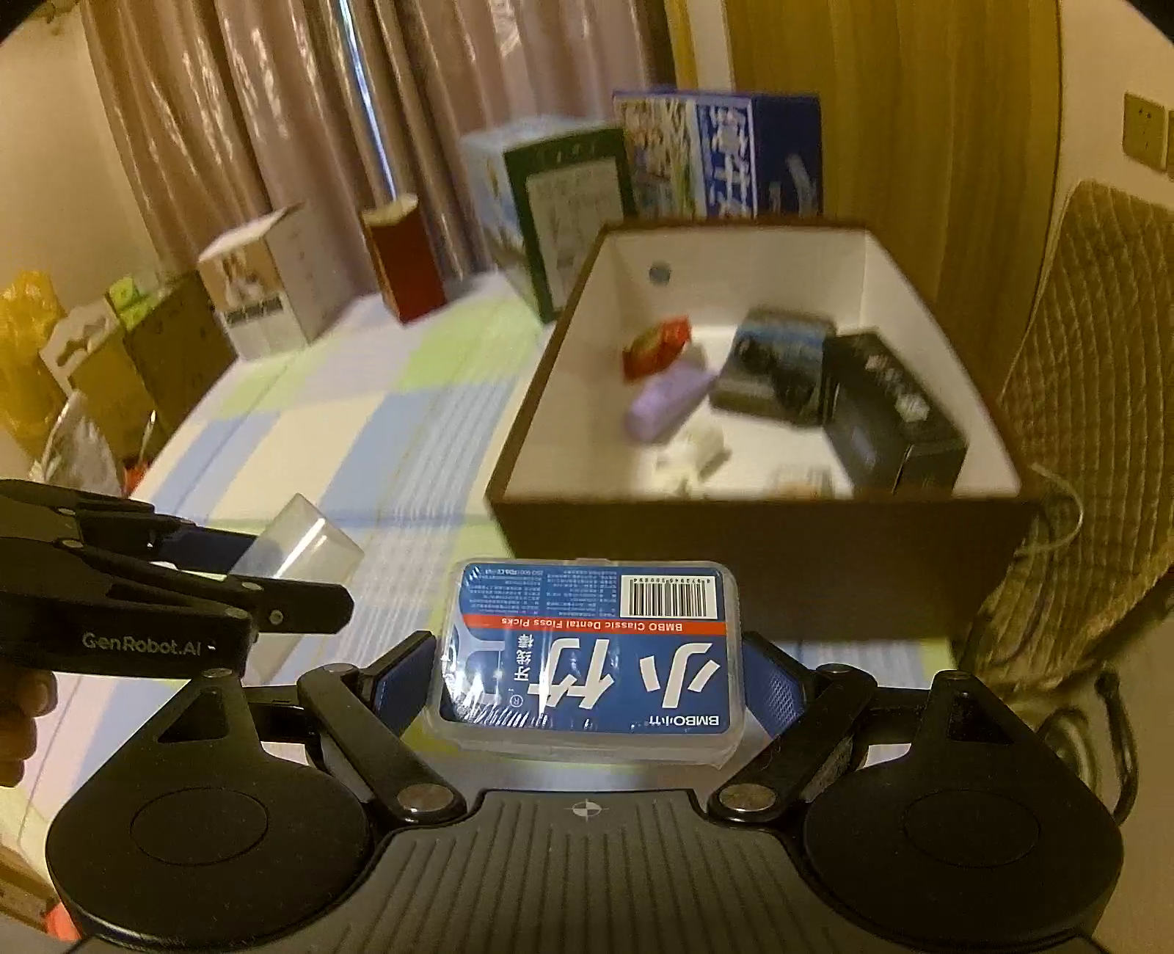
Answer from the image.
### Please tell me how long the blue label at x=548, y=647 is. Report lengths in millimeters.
65 millimeters

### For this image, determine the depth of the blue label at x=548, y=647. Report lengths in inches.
5 inches

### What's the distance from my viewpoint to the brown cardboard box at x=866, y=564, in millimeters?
218 millimeters

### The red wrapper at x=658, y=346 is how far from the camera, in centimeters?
44 centimeters

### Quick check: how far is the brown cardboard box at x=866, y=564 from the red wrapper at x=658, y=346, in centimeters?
28 centimeters

